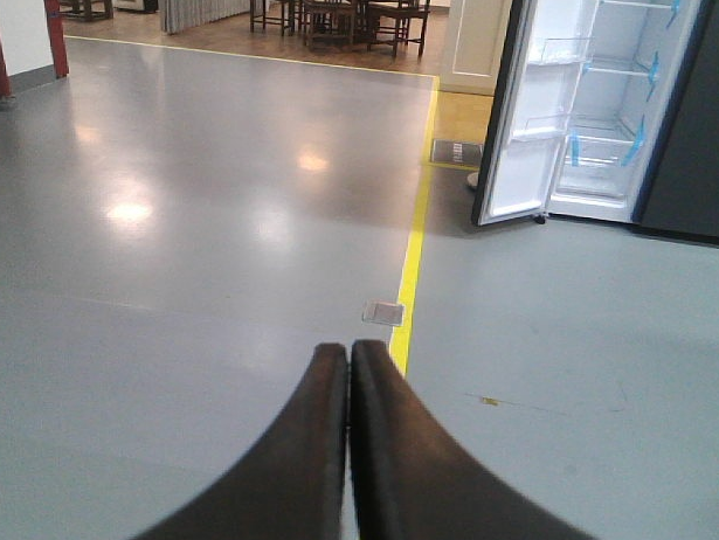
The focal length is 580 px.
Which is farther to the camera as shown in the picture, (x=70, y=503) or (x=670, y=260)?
(x=670, y=260)

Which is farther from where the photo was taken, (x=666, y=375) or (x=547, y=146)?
(x=547, y=146)

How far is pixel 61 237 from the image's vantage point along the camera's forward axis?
204.6cm

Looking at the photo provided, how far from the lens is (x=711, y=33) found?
202.1cm

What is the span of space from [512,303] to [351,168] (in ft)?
4.229

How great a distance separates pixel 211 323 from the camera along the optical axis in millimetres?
1664

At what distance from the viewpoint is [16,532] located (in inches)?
42.07

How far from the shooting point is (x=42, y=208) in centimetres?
224.1

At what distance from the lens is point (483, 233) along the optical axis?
2318 mm

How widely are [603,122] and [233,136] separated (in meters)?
1.919

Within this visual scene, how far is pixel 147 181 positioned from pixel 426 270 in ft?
4.436

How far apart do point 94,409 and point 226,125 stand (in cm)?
237.5

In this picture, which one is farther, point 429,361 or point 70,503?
point 429,361

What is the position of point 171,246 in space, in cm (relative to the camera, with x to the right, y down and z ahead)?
(-67.1, -8.5, 204.9)

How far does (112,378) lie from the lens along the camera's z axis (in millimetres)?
1441

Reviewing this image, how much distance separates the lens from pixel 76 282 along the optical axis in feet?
5.918

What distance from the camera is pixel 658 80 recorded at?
228.1 centimetres

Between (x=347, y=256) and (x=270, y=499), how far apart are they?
2.004 m

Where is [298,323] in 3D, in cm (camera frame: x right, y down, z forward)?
(-17.8, 15.6, 169.5)

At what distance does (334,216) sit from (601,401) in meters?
1.243

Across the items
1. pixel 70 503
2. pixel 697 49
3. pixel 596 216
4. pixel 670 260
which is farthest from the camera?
pixel 596 216

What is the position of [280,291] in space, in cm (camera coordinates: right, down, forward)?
(-25.3, 6.9, 183.8)

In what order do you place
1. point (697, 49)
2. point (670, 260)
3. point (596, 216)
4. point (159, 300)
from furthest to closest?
point (596, 216) > point (670, 260) > point (697, 49) > point (159, 300)
